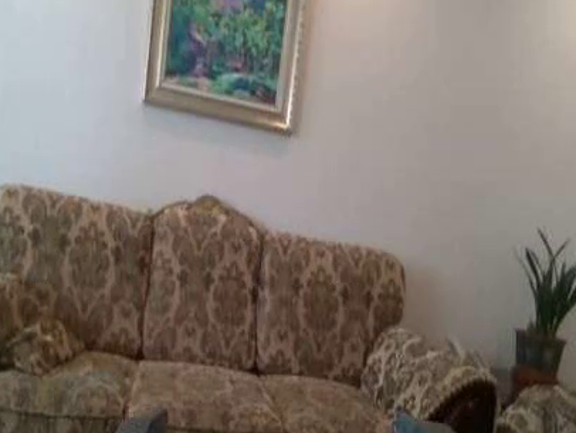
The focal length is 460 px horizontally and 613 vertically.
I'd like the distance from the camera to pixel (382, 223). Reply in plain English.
The depth is 2.68 meters.

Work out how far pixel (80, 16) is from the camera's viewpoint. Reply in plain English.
That's 2.30 meters.

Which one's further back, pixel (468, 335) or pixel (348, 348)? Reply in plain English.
Looks like pixel (468, 335).

